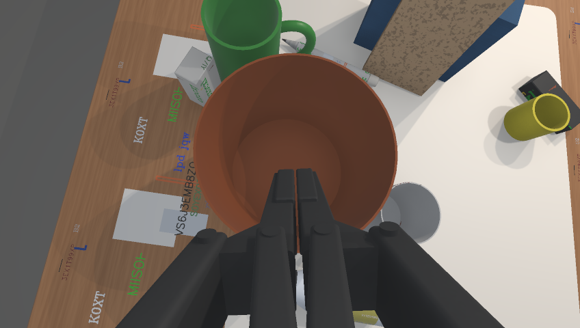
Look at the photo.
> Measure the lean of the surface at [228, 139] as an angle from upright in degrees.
13
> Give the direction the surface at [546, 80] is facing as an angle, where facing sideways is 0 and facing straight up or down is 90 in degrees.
90
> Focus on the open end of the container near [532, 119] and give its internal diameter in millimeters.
38
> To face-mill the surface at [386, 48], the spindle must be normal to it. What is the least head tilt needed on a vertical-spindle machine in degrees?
79
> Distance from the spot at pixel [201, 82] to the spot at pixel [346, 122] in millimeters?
147
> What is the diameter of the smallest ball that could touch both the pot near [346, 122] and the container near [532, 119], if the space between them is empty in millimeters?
197
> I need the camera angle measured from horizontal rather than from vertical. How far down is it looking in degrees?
78
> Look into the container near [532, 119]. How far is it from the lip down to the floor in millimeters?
37
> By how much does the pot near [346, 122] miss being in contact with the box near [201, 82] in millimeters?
39
